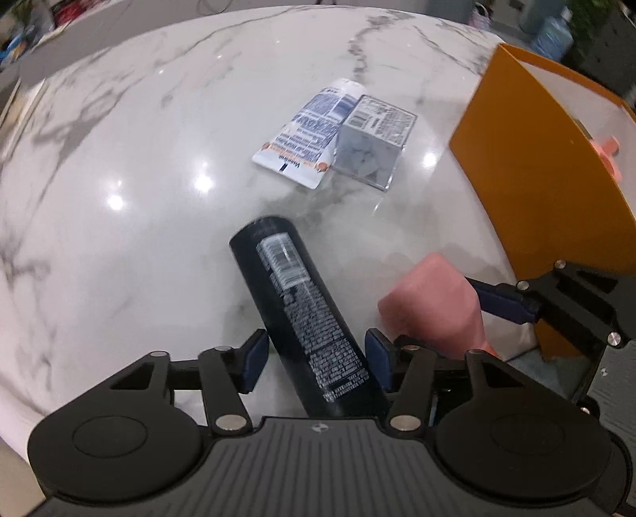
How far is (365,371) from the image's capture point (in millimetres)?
134

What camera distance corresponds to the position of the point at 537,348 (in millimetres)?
181

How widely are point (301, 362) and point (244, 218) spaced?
113 mm

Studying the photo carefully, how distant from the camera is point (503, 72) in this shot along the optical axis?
0.148 m

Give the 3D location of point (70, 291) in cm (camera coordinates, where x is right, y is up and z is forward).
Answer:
(-19.6, -2.1, 17.2)

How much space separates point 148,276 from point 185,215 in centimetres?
5.2

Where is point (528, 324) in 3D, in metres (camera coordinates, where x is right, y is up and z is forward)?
(0.166, -0.047, 0.188)

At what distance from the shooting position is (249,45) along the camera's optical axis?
30.2cm

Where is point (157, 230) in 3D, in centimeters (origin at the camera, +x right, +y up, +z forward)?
(-12.0, 2.6, 19.6)

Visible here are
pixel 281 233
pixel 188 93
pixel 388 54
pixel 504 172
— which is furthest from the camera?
pixel 388 54

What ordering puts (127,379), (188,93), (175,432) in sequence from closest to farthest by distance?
(175,432)
(127,379)
(188,93)

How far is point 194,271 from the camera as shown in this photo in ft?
0.611

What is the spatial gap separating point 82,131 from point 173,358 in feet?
0.960

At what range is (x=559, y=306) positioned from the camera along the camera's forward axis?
10.8 cm

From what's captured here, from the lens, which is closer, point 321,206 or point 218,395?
point 218,395

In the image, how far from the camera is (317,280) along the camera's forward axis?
0.512 feet

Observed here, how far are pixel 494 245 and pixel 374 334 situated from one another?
0.146 metres

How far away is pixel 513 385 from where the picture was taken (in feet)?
0.222

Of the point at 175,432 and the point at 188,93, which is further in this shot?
the point at 188,93

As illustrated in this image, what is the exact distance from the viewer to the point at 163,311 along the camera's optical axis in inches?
6.87

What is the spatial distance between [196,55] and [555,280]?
17.18 inches

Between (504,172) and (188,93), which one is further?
(188,93)

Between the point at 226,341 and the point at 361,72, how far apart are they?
1.005 feet
